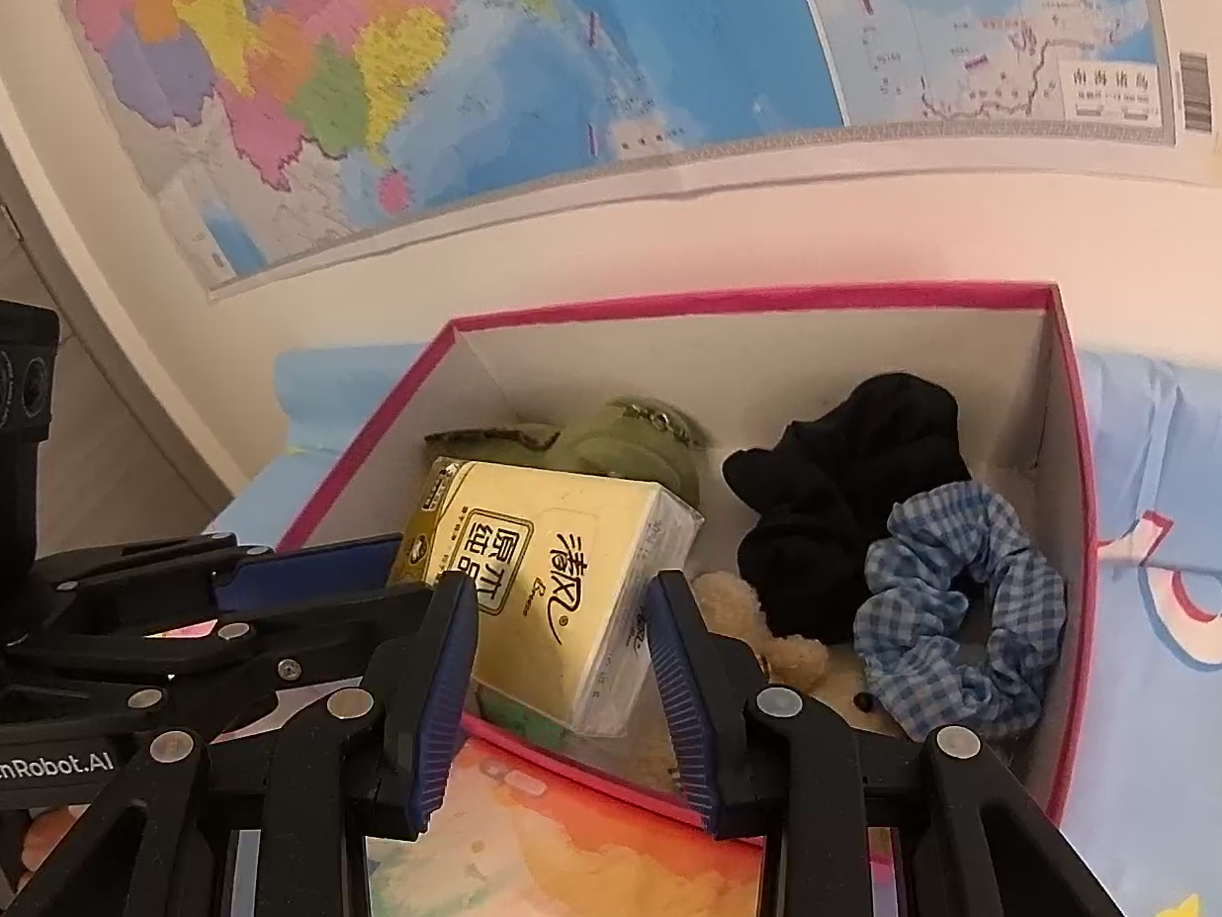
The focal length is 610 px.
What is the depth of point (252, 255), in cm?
54.3
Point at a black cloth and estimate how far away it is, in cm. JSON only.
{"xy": [824, 493], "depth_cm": 19.7}
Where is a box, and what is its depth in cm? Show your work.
Location: (560, 555)
Opposite edges: (494, 690), (571, 473)
Size in pixels = √((571 - 494)² + (690 - 473)²) = 230 px
Real size ≈ 5.2 cm
Distance = focal length × real size / size in pixels = 610 × 5.2 / 230 = 13.8 cm
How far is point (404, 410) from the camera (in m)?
0.294
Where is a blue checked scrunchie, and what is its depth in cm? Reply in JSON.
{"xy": [955, 528], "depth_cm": 16.1}
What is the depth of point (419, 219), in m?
0.364
